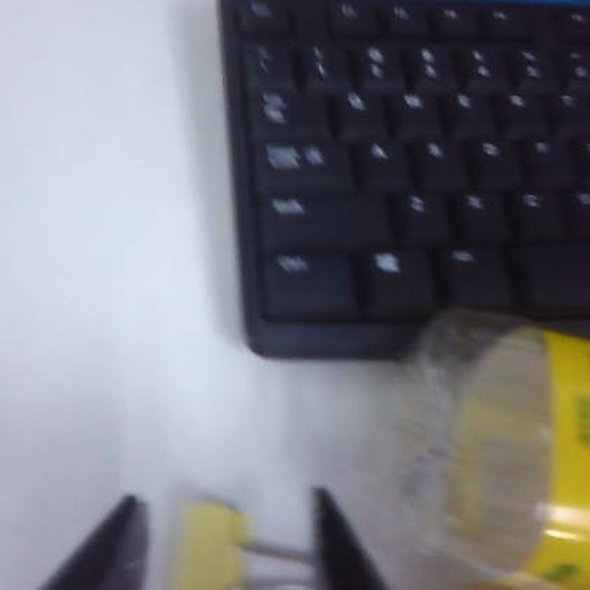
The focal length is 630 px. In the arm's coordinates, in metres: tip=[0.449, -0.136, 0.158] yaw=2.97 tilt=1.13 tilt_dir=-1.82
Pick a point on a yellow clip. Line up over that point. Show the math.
Yellow clip: pixel (216, 530)
Spot straight below the gripper: (199, 584)
Offset right in the picture: about 0.003 m
Offset up in the picture: about 0.012 m
Picture right, in the arm's axes = (cos(yaw), sin(yaw)) = (cos(2.97), sin(2.97)) = (-0.985, 0.171)
Picture up, in the arm's axes = (-sin(yaw), cos(yaw)) = (-0.171, -0.985)
Move = offset right * picture right + offset up * picture up = 0.003 * (-0.985, 0.171) + 0.012 * (-0.171, -0.985) = (-0.005, -0.011) m
Target = tip + move = (0.449, -0.136) + (-0.005, -0.011) = (0.444, -0.147) m
Length of the move = sqrt((-0.005)^2 + (-0.011)^2) = 0.012 m
Already lined up (within 0.02 m)? 0.012 < 0.02, so yes
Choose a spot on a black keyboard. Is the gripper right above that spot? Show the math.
Black keyboard: pixel (508, 148)
Spot straight below the gripper: (199, 584)
Offset right in the picture: about 0.084 m
Offset up in the picture: about 0.124 m
Picture right, in the arm's axes = (cos(yaw), sin(yaw)) = (cos(2.97), sin(2.97)) = (-0.985, 0.171)
Picture up, in the arm's axes = (-sin(yaw), cos(yaw)) = (-0.171, -0.985)
Move = offset right * picture right + offset up * picture up = 0.084 * (-0.985, 0.171) + 0.124 * (-0.171, -0.985) = (-0.104, -0.108) m
Target = tip + move = (0.449, -0.136) + (-0.104, -0.108) = (0.345, -0.244) m
Length of the move = sqrt((-0.104)^2 + (-0.108)^2) = 0.150 m
Lined up (within 0.02 m)? 0.150 >= 0.02, so no
